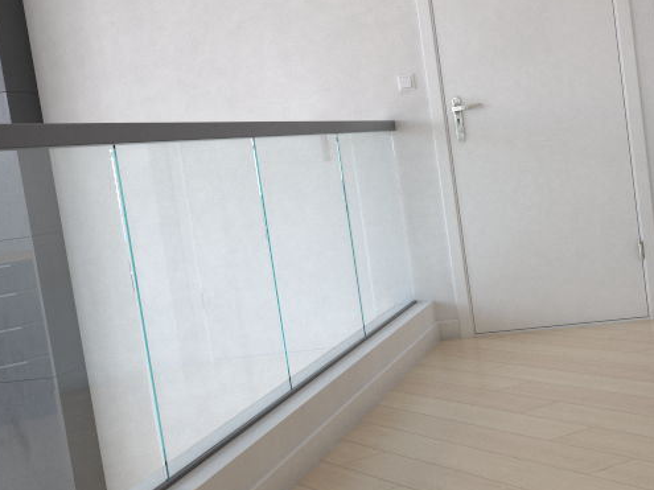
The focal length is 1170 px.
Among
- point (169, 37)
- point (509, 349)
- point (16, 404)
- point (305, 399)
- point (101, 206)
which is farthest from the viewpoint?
point (169, 37)

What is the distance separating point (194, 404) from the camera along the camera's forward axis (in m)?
3.11

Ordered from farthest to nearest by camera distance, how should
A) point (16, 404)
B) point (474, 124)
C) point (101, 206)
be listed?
point (474, 124)
point (101, 206)
point (16, 404)

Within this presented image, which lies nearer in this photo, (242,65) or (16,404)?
(16,404)

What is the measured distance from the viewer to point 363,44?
18.8 feet

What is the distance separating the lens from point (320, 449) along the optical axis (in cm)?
374

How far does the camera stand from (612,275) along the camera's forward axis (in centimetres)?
552

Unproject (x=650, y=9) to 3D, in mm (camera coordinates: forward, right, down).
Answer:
(5349, 1468, -1064)

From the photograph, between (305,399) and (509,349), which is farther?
(509,349)

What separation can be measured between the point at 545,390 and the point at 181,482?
5.92 ft

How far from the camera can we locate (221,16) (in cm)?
592

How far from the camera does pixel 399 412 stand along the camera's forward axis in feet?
14.0

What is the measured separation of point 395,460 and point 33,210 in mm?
1589

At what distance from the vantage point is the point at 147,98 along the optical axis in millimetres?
6069

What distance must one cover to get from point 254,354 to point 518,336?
229cm

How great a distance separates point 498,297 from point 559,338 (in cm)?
45

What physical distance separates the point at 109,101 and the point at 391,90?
150cm

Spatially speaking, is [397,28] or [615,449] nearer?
[615,449]

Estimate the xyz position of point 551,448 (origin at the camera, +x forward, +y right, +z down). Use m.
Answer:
(3.47, 0.67, 0.61)

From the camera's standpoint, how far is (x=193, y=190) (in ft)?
10.8

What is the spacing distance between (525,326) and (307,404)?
2.20 metres

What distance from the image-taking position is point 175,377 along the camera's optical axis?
301cm

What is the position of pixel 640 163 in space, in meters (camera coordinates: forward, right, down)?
(5.42, 1.45, -0.38)
